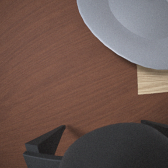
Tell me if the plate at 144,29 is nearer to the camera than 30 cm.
yes
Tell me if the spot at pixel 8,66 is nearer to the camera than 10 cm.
no
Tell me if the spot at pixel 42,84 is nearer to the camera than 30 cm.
yes
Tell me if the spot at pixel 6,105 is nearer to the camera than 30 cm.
yes
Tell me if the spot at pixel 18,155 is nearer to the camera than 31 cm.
yes
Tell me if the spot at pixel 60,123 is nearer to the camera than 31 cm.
yes
